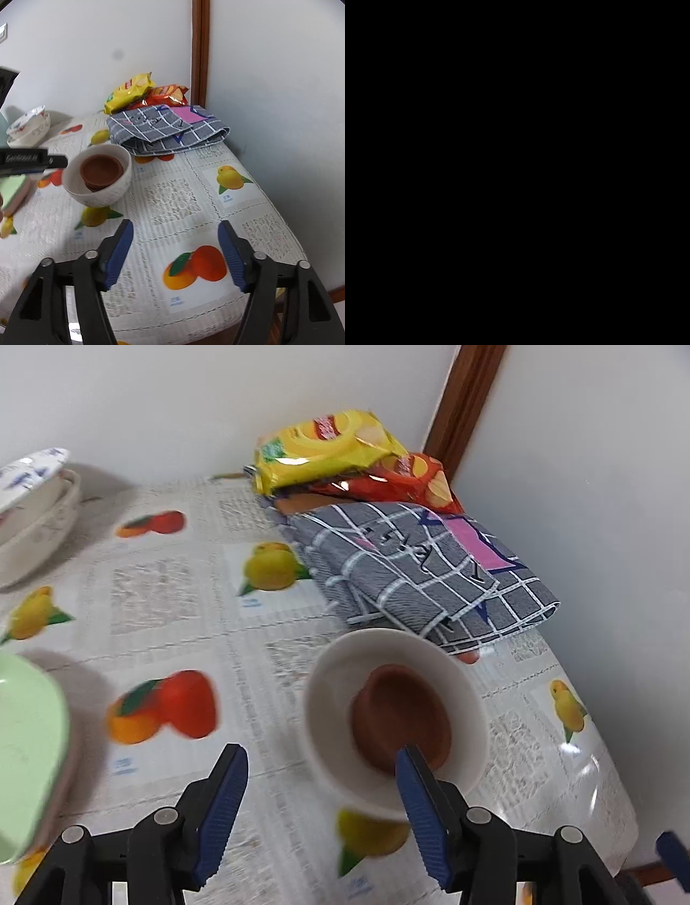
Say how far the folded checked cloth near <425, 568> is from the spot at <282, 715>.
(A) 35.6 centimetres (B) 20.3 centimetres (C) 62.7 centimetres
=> (B)
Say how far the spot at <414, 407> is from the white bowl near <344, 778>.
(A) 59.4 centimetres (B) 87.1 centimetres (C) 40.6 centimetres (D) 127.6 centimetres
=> (A)
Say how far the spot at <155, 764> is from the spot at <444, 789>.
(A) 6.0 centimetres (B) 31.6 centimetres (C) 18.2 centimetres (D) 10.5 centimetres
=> (C)
